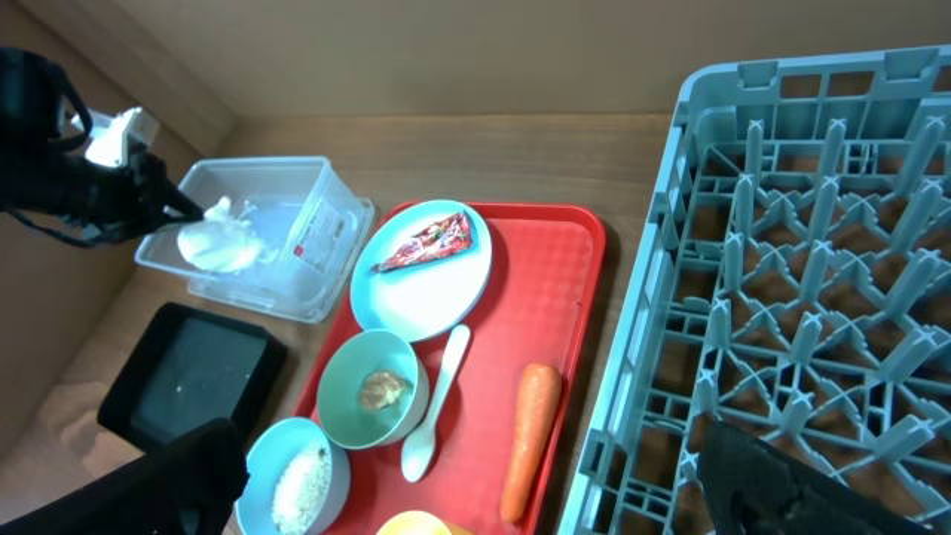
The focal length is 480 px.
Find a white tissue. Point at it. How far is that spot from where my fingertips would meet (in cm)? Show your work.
Where the fingertips would meet: at (469, 443), depth ~ 9.5 cm
White tissue: at (219, 242), depth ~ 56.3 cm
Ahead = object depth - fingertip depth = 56.3 - 9.5 = 46.8 cm
Right of the fingertips ~ -29.5 cm
Down from the fingertips ~ -6.2 cm
Distance = sqrt(ahead**2 + right**2 + down**2) = sqrt(46.8**2 + (-29.5)**2 + (-6.2)**2) = 55.7 cm
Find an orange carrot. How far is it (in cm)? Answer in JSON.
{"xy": [540, 388], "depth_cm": 40.8}
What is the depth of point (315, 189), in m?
0.571
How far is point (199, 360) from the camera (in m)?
0.670
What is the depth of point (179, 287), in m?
0.784
